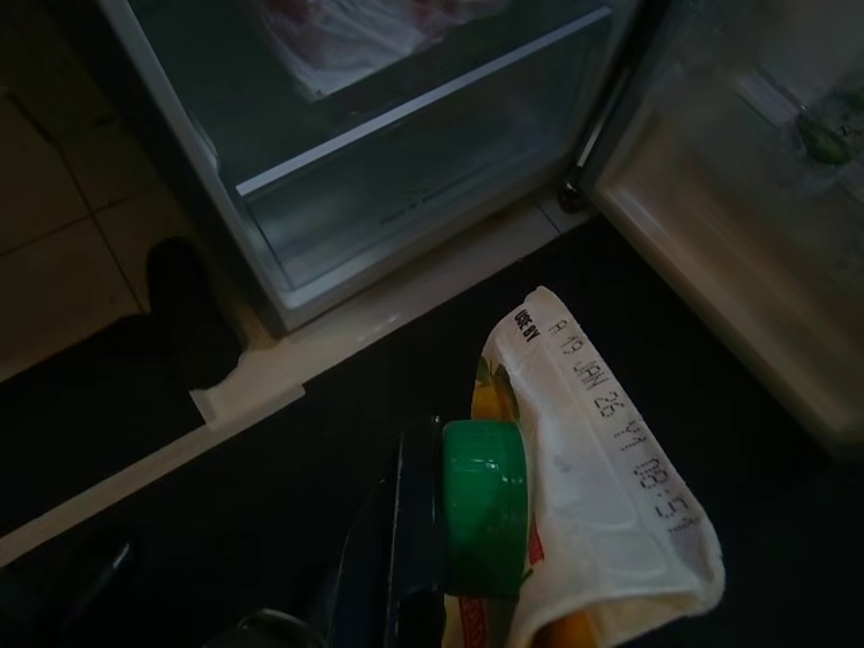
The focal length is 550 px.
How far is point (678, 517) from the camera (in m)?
0.07
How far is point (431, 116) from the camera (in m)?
0.56
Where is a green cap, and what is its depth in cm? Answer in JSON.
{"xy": [483, 452], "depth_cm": 8.6}
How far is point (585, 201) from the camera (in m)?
0.83
